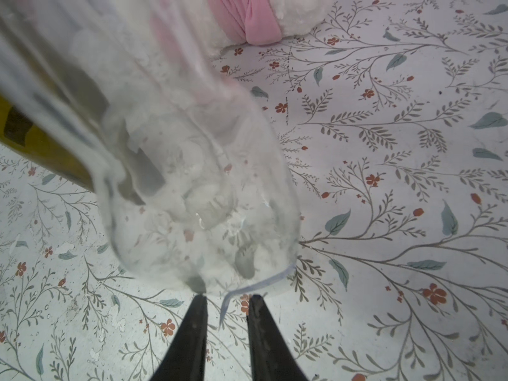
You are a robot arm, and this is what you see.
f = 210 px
What's the straight-line gap from fingertip to the white plush rabbit at (229,23)?
About 34 cm from the white plush rabbit at (229,23).

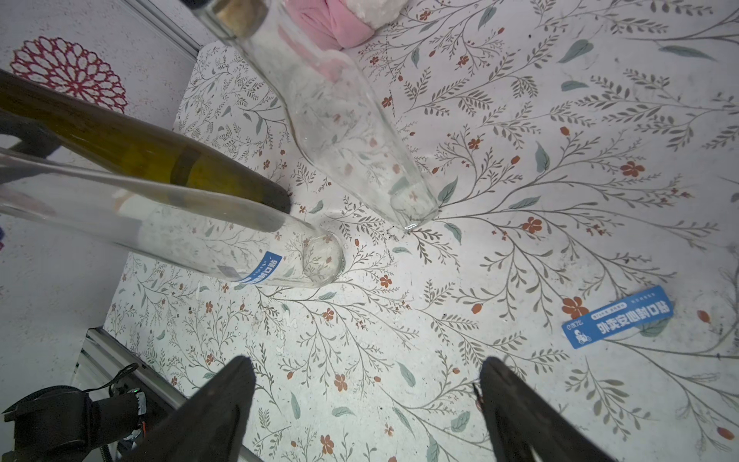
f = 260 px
What's the straight-line gap from fingertip to the blue label at (647,307)?
About 25 cm from the blue label at (647,307).

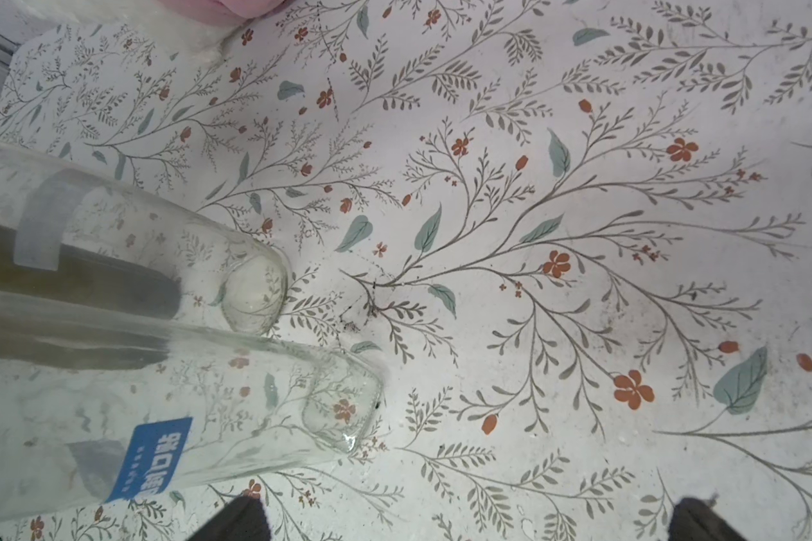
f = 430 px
What's the straight-line gap from fingertip to the bottle at (29,407)?
About 14 cm from the bottle at (29,407).

